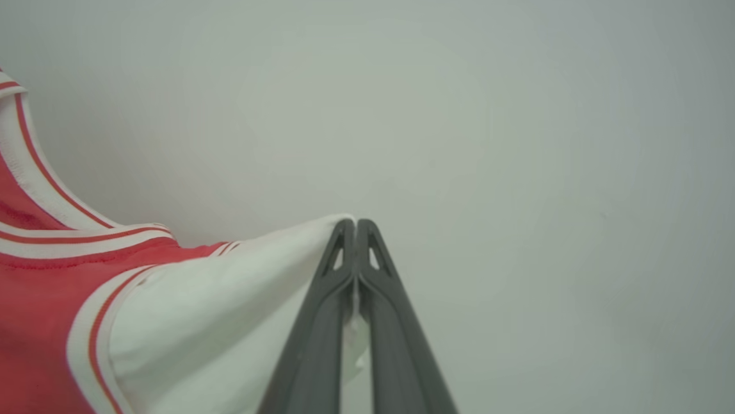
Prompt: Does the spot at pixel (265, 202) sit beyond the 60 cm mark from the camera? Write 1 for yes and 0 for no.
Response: 0

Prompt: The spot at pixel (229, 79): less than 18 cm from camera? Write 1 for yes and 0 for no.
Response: 0

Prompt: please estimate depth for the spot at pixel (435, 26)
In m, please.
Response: I'd say 0.312 m.

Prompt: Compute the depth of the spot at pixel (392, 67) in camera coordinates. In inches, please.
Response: The spot at pixel (392, 67) sits about 12.5 in away.

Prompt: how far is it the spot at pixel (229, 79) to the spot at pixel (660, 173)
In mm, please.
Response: Approximately 467 mm.

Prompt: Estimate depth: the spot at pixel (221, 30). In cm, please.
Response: Looks like 30.0 cm.

